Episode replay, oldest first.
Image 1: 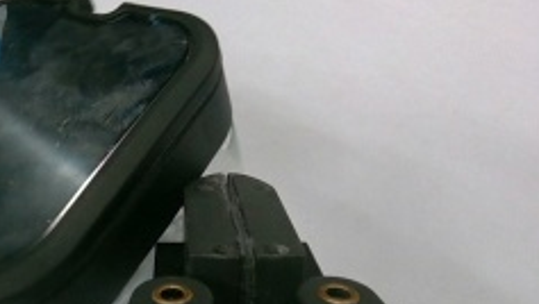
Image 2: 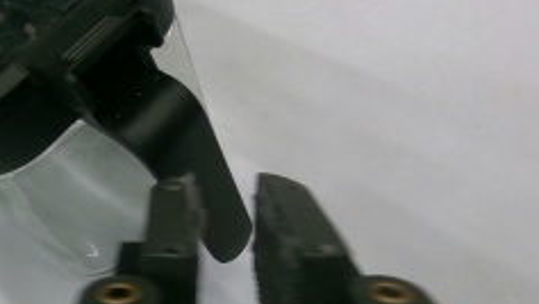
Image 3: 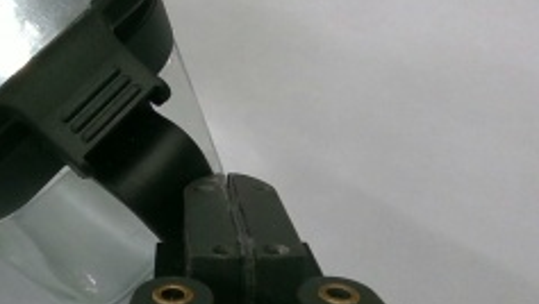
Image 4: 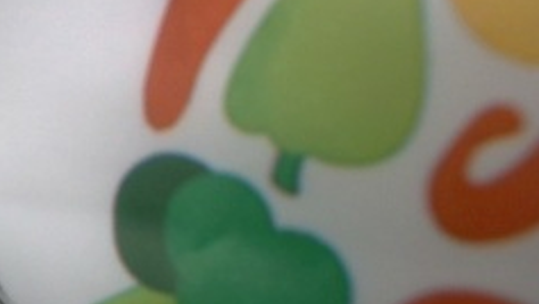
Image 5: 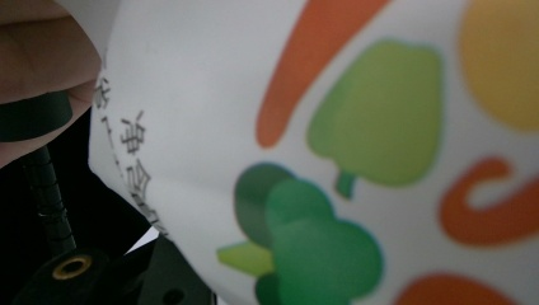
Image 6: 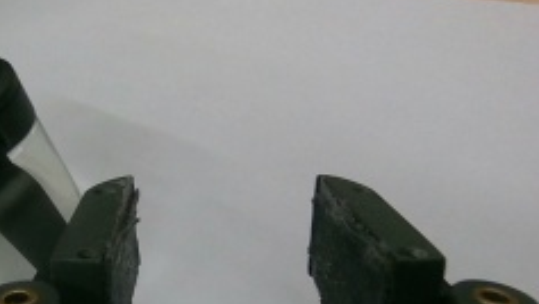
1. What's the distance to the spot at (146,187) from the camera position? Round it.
0.23 meters.
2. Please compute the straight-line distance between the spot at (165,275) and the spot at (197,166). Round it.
0.06 meters.
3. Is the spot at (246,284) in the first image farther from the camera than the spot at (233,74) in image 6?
No.
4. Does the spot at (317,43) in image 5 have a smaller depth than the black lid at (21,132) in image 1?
Yes.
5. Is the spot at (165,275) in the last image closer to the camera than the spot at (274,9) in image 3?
Yes.
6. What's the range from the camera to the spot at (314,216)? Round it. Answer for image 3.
0.17 meters.
